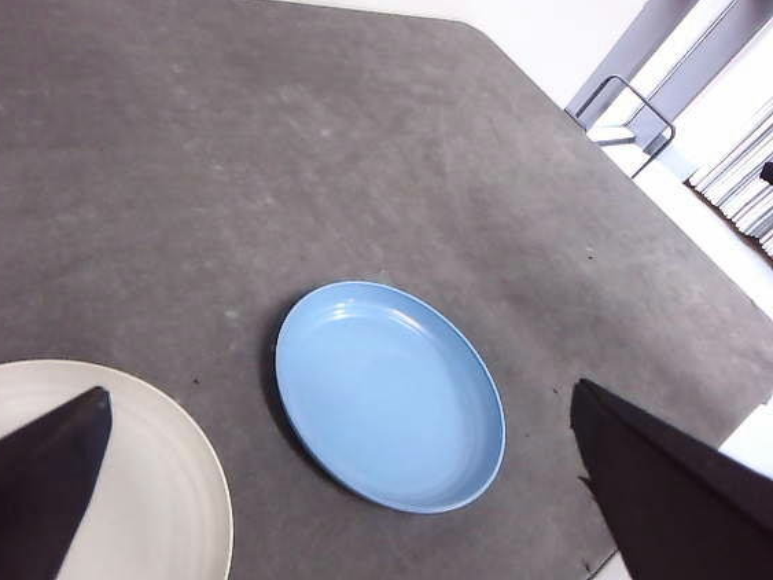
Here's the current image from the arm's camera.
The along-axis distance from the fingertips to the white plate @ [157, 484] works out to 205 millimeters.
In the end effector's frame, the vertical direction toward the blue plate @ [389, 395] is down.
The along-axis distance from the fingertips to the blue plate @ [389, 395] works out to 321 millimeters.
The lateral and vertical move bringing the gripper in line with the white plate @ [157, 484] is 116 millimeters left and 198 millimeters down.
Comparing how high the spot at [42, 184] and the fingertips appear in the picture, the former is higher.
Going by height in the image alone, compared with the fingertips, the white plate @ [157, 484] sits lower.
